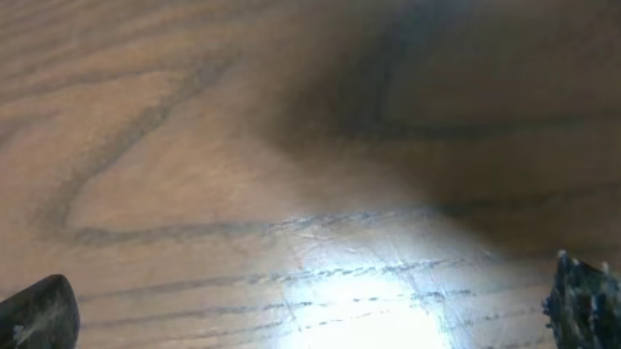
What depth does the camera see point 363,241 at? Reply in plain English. Point 363,241 sits 16 cm from the camera.
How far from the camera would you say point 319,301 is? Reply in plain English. The camera is separated from point 319,301 by 17 cm.
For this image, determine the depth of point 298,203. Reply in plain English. The camera sees point 298,203 at a depth of 17 cm.
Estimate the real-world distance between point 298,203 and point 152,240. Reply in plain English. Going straight from point 298,203 to point 152,240 covers 6 cm.
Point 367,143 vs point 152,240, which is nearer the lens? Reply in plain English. Between point 152,240 and point 367,143, the nearer to the camera turns out to be point 367,143.
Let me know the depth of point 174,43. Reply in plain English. Seen from the camera, point 174,43 lies at a depth of 18 cm.
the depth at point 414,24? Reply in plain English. The estimated depth of point 414,24 from the camera is 15 cm.
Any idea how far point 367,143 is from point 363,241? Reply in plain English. The segment joining point 367,143 and point 363,241 has a length of 3 cm.
